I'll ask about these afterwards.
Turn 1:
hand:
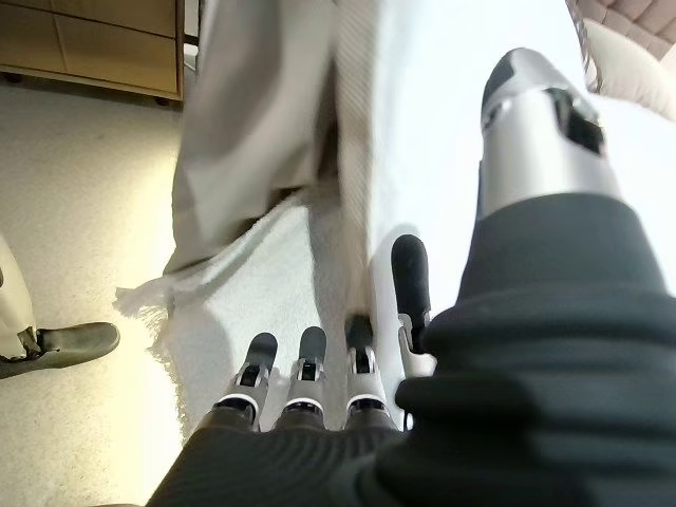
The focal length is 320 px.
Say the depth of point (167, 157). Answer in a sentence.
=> Seen from the camera, point (167, 157) lies at a depth of 72.3 cm.
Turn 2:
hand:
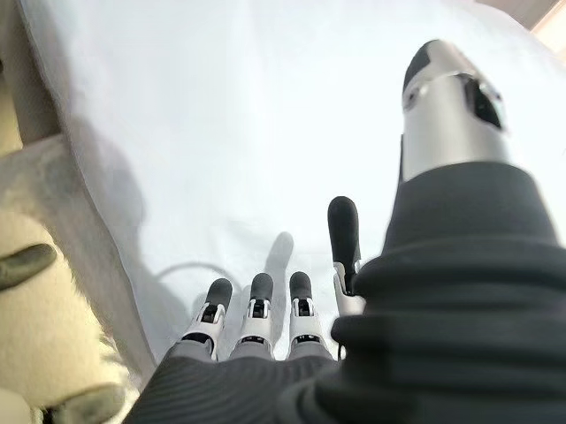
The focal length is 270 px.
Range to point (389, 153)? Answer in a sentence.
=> By my estimate, point (389, 153) is 27.1 cm from the camera.
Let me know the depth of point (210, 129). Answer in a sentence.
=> Looking through the camera, point (210, 129) is about 24.8 cm away.
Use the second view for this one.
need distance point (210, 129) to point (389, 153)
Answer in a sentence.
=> The distance from point (210, 129) to point (389, 153) is 17.6 cm.
